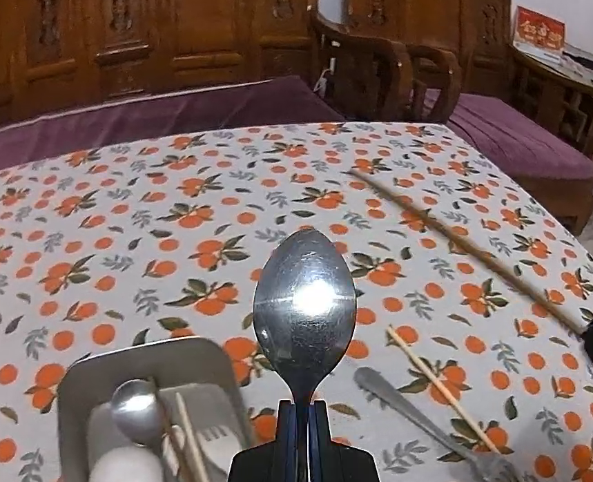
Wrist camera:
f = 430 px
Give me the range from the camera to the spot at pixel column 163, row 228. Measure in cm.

Estimated at 46.6 centimeters.

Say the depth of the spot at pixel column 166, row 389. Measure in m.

It's 0.300 meters away.

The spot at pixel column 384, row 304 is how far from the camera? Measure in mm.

The spot at pixel column 384, row 304 sits about 397 millimeters away.

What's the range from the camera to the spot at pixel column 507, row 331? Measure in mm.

The spot at pixel column 507, row 331 sits about 379 millimeters away.

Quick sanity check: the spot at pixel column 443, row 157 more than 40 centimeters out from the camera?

yep

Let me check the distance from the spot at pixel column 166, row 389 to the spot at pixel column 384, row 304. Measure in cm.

approx 21.6 centimeters

